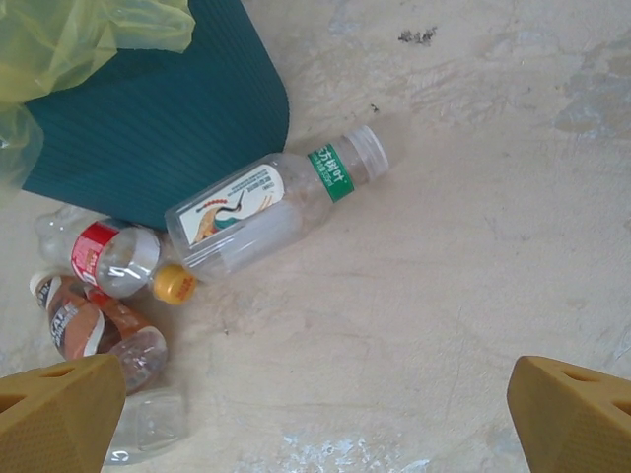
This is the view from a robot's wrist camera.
Prompt: Suppose the red-labelled bottle @ (108,256) were carried across to the other side of the gripper. Would the gripper then be to the left of it, as the camera sees it?
Response: yes

Prompt: Moving sideways at a steady speed, the brown bottle @ (89,324) would exit the picture slowest by heading which way, left or right?
Response: right

